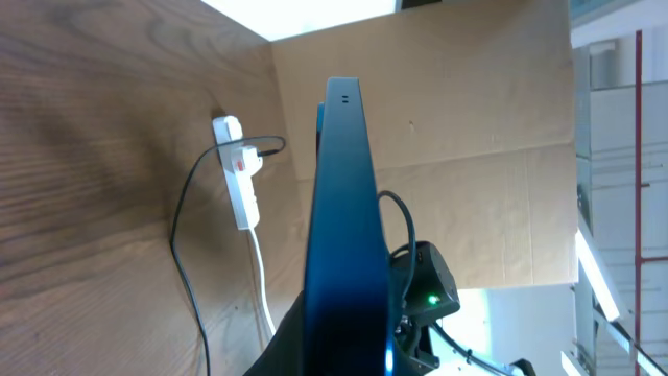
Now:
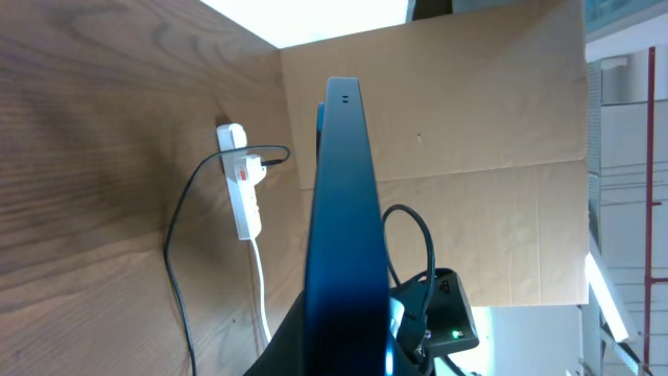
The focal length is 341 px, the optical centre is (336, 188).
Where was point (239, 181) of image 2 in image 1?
[236, 172]
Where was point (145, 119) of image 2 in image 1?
[143, 113]
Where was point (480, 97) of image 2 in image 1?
[470, 84]
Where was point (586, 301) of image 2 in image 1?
[576, 279]
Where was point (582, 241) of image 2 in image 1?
[571, 220]
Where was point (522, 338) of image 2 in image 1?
[518, 322]
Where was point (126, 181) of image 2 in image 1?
[128, 173]
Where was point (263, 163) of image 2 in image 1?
[259, 154]
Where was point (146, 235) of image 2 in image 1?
[150, 225]
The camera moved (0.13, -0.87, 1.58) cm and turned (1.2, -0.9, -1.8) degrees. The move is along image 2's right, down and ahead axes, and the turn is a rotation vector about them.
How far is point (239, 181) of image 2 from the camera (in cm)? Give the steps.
Same point in image 1: (236, 172)
Lens distortion: small
Without the rotation = (236, 172) rotated by (-1.2, 0.9, 1.8) degrees = (242, 176)
Shift in y = 176 - 181 = -5 px, too small to triangulate
Depth by eye: about 57.6 cm
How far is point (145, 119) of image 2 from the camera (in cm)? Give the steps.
Same point in image 1: (143, 113)
Lens distortion: small
Without the rotation = (143, 113) rotated by (-1.2, 0.9, 1.8) degrees = (153, 115)
Shift in x = 153 - 145 = 8 px, too small to triangulate
Depth by eye: about 40.8 cm
